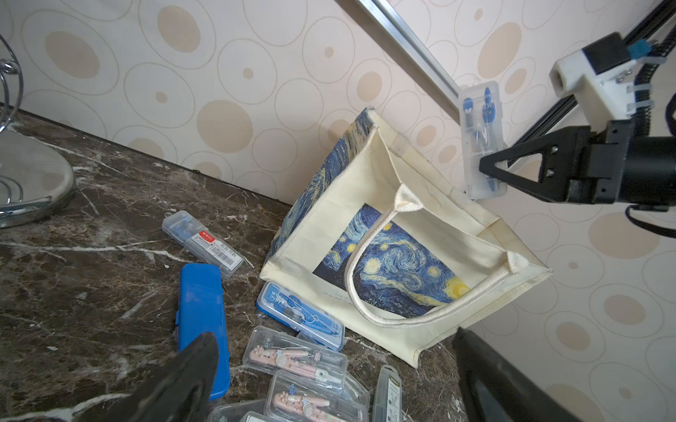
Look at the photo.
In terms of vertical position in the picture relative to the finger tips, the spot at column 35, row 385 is further down.
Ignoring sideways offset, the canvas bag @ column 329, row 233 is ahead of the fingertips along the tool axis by 23.5 centimeters.
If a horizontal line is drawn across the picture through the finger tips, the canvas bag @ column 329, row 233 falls above it.
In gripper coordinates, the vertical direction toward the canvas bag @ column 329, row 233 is down.
